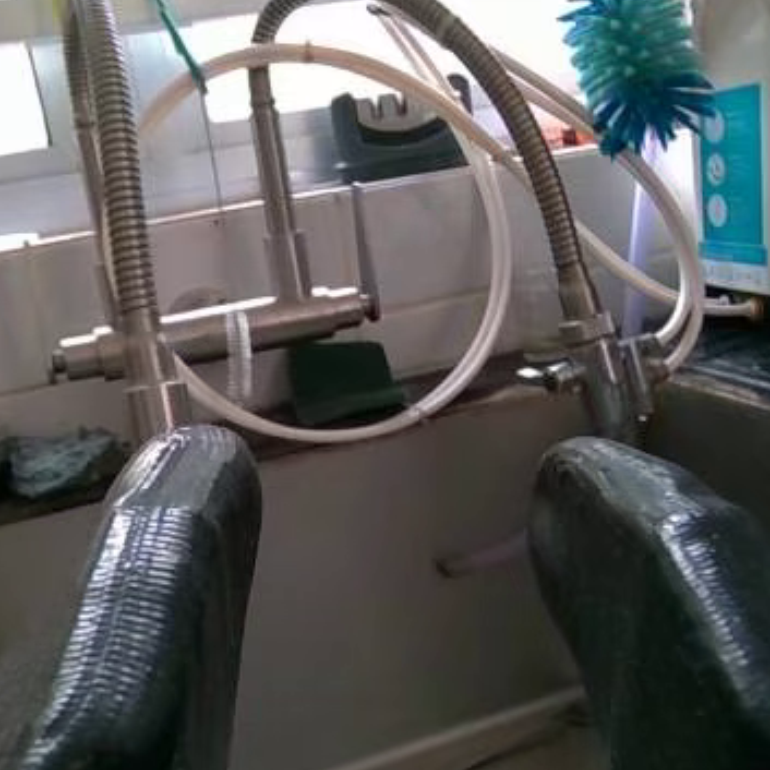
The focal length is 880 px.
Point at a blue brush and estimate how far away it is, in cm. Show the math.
Location: (644, 86)
Opposite edges: (564, 39), (678, 1)
Span in pixels = sqrt((678 - 564)**2 + (39 - 1)**2) = 120 px
True span ~ 5.5 cm
Distance from the camera = focal length * true span / span in pixels = 880 * 5.5 / 120 = 40.3 cm
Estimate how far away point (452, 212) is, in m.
0.575
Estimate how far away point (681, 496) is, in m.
0.077
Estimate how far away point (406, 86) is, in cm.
48.1
